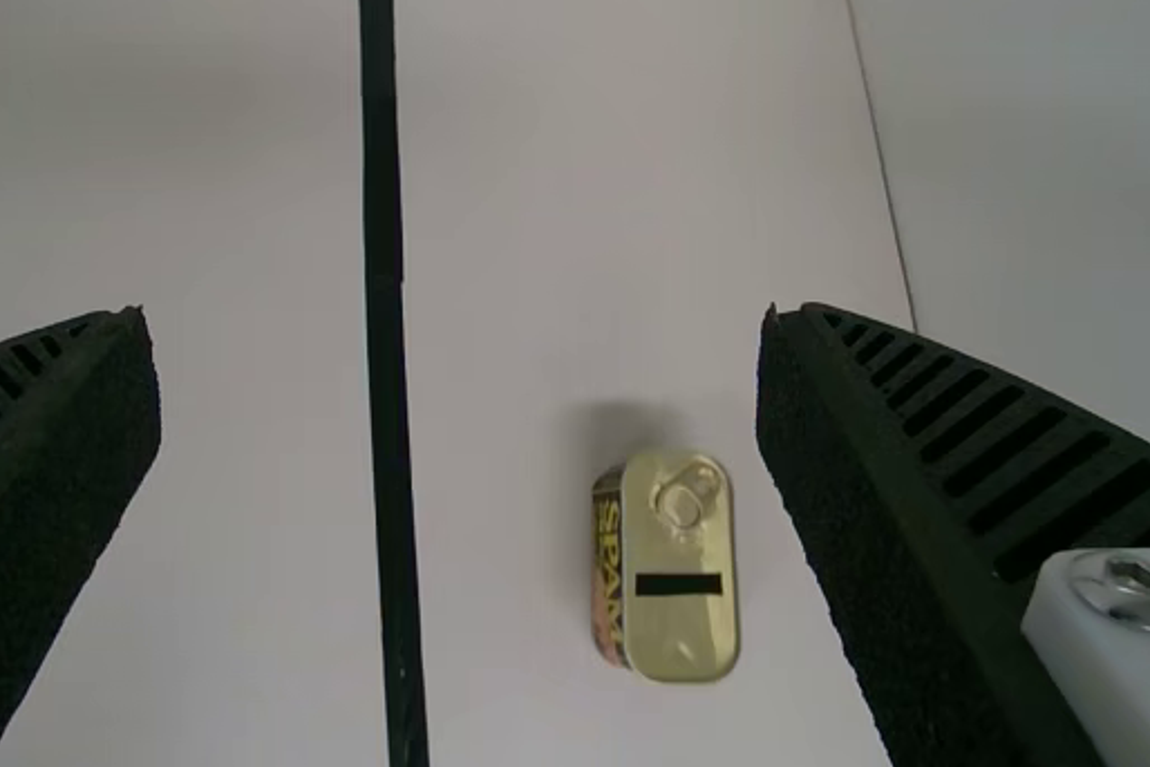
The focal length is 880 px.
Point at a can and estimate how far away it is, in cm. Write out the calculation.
Location: (665, 575)
Edges: (666, 450), (666, 680)
Span in pixels = 680 - 450 = 230 px
True span ≈ 9.9 cm
Depth = focal length * true span / span in pixels = 880 * 9.9 / 230 = 37.9 cm
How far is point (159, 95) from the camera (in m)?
0.449
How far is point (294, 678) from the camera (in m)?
0.387
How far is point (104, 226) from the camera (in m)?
0.423
